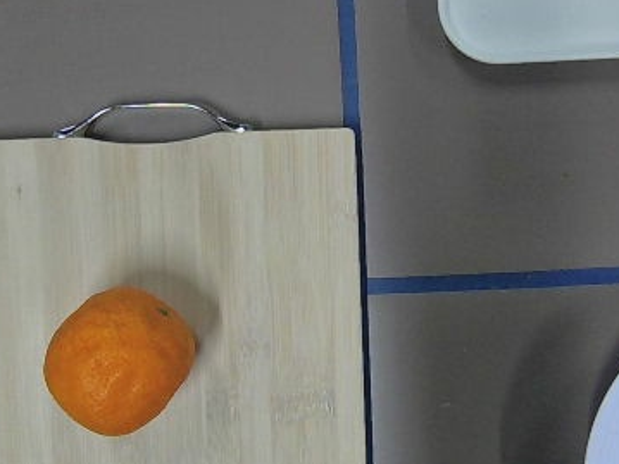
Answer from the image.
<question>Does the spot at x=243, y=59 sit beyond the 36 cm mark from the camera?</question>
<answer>Yes.</answer>
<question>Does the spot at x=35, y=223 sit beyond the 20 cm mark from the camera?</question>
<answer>Yes.</answer>
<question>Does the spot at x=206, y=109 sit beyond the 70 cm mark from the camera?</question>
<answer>No.</answer>
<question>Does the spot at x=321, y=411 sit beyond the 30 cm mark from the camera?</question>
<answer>Yes.</answer>
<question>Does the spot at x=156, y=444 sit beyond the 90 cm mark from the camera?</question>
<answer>No.</answer>
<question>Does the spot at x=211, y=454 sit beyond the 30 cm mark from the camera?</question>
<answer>Yes.</answer>
